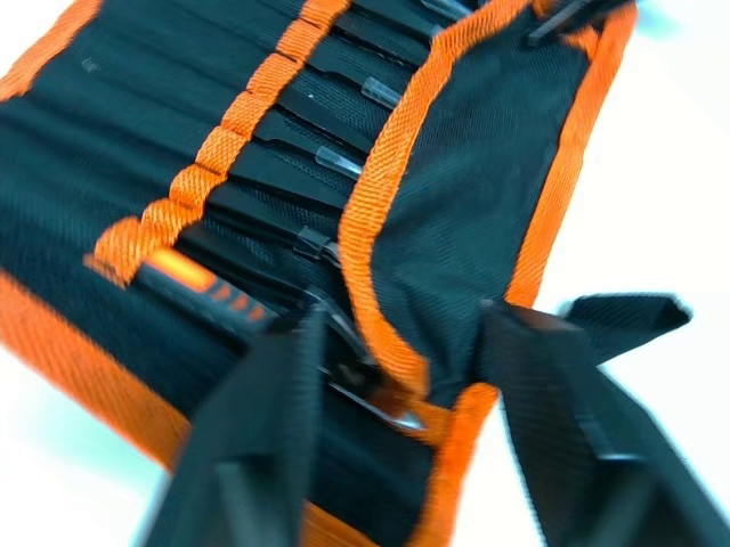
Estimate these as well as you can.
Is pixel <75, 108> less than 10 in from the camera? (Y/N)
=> Y.
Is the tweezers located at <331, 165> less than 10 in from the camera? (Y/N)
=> Y.
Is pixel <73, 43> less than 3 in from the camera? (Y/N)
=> N.
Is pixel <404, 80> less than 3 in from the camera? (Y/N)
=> N.
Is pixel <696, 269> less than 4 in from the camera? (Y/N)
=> N.
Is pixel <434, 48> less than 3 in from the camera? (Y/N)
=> N.
